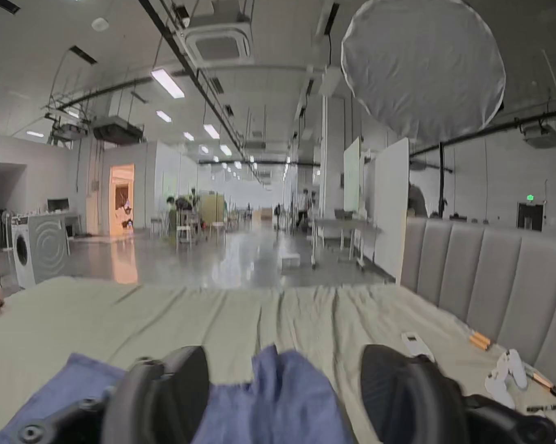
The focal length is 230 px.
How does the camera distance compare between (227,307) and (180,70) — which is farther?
(180,70)

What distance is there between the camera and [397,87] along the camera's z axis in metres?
0.957

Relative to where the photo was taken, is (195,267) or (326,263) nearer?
(195,267)

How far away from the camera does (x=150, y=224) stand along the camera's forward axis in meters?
6.396

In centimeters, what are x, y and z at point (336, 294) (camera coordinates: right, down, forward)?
(24.9, 30.9, 93.0)

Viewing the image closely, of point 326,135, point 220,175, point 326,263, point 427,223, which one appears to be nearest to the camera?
point 427,223

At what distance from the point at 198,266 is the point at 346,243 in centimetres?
337.1

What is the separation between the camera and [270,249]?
465.4 cm

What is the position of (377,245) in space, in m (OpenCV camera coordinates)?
(1.512, 0.332, 3.280)

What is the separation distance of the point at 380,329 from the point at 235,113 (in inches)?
326.00

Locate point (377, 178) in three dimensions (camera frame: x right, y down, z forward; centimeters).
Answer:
(157.7, -72.7, 344.1)

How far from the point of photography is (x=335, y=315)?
73.6 centimetres

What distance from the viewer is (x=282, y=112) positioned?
7486mm

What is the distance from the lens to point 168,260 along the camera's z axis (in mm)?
3602

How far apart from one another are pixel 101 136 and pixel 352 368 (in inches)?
314.00

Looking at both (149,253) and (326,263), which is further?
(149,253)

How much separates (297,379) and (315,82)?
6946 millimetres

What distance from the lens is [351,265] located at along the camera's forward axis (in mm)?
3495

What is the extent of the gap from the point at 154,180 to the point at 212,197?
1.885 metres

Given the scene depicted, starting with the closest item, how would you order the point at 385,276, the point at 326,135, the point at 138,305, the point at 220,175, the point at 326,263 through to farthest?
1. the point at 138,305
2. the point at 385,276
3. the point at 326,263
4. the point at 326,135
5. the point at 220,175

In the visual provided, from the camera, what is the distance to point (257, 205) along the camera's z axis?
7.406 metres

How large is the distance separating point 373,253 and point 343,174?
2.990m

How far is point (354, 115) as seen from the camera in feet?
19.161
